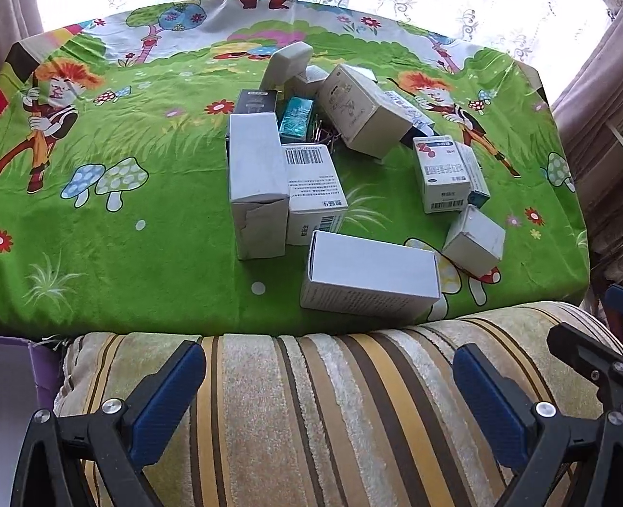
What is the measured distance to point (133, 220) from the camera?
0.701 feet

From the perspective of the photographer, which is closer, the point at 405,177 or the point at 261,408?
the point at 261,408

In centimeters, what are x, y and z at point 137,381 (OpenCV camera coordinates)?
(-8.5, 6.1, 11.6)

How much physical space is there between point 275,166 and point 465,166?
192 millimetres

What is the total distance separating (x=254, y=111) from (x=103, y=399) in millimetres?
247

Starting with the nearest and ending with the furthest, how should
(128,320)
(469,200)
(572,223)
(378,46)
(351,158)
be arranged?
(128,320)
(469,200)
(351,158)
(572,223)
(378,46)

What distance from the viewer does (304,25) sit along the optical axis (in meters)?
0.452

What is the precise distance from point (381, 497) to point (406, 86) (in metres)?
0.505

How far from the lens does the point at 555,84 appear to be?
1.948ft

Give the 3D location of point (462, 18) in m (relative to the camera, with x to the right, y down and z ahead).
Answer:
(0.368, -0.597, 0.495)

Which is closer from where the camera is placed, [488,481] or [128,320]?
[488,481]

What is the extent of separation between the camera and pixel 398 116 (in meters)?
0.241

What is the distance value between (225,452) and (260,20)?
646 millimetres

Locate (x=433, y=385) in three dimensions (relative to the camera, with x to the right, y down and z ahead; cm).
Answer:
(5.9, 6.5, 12.6)

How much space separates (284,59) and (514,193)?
0.314 m

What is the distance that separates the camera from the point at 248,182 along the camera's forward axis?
0.537ft

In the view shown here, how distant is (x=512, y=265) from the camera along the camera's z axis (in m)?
0.246

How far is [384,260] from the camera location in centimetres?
17.9

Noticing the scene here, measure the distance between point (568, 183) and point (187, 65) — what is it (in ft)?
1.988

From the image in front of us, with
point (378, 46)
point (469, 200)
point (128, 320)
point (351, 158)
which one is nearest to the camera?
point (128, 320)

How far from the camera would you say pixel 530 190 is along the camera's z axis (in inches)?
12.60

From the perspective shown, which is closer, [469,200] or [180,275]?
[180,275]

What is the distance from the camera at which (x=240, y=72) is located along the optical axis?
1.177 feet
